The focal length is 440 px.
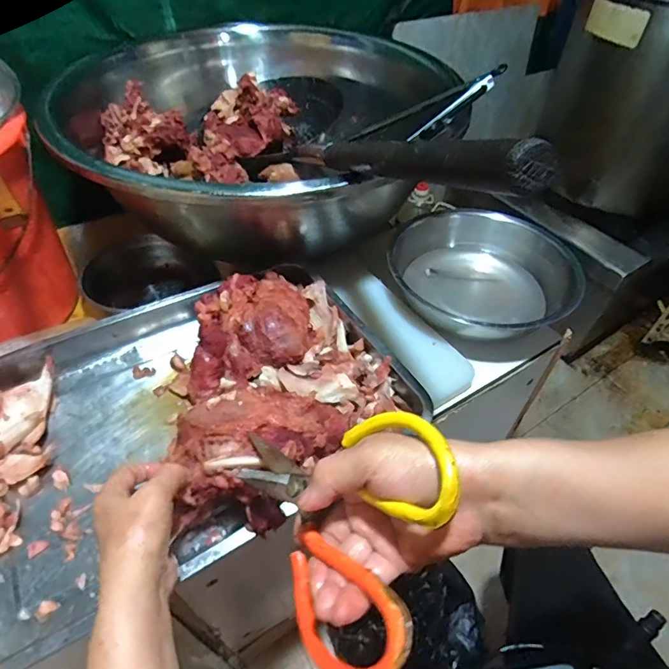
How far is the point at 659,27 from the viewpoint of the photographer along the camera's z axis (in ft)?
3.668

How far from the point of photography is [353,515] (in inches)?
11.61

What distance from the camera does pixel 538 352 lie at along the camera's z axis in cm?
67.6

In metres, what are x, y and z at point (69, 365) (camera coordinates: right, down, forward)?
(-0.354, 0.041, 0.591)

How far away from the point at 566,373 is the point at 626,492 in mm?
1458

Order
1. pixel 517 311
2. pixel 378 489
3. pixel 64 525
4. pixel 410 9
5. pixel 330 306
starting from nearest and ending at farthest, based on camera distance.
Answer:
pixel 378 489 < pixel 64 525 < pixel 330 306 < pixel 517 311 < pixel 410 9

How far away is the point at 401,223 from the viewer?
163.9cm

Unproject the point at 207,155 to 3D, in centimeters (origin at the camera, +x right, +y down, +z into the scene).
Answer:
(-22.5, -31.7, 78.4)

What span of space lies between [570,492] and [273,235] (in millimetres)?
532

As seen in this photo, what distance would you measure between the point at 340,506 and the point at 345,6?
1326 millimetres

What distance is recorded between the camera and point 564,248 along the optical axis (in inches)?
28.26

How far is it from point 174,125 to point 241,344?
19.49 inches

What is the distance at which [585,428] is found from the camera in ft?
4.610

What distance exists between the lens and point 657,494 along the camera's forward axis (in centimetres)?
24.8

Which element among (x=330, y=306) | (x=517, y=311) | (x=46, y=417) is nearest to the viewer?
(x=46, y=417)

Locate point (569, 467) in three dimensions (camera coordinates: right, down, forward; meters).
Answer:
(0.133, 0.076, 0.250)

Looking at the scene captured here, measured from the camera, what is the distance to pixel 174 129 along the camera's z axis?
80.0cm

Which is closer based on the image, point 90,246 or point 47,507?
point 47,507

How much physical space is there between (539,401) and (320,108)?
1.106 meters

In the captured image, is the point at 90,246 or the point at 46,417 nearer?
the point at 46,417

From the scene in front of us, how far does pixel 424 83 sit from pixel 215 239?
521mm

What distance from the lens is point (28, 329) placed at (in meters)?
0.747

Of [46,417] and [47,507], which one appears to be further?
[46,417]
